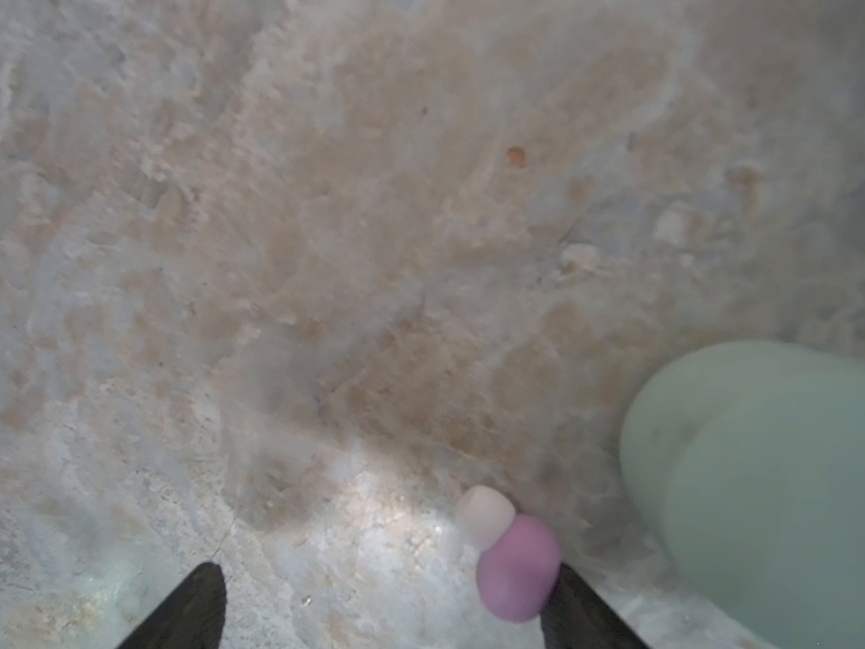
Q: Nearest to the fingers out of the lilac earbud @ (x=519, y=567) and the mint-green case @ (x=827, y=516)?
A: The lilac earbud
